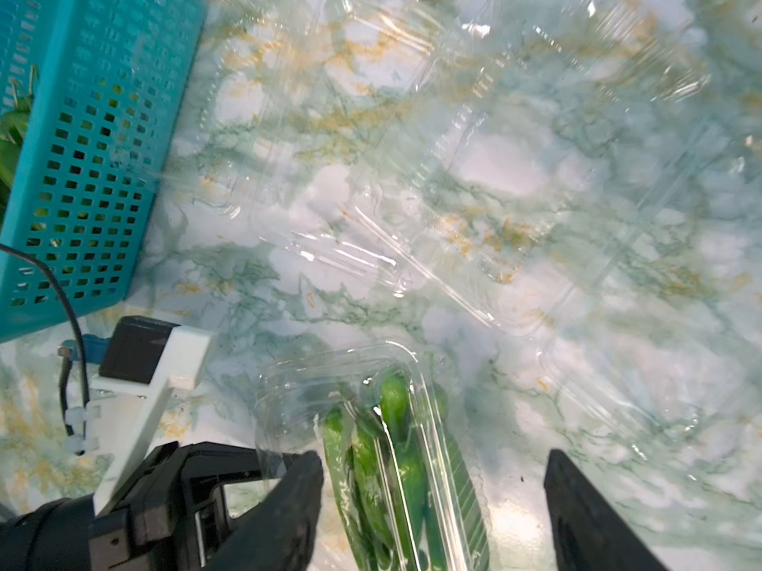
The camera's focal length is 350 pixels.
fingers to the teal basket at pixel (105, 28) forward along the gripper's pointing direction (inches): 9.3
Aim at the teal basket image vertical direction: up
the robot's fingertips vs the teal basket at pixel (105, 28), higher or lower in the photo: lower
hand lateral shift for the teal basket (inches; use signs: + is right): -9.1
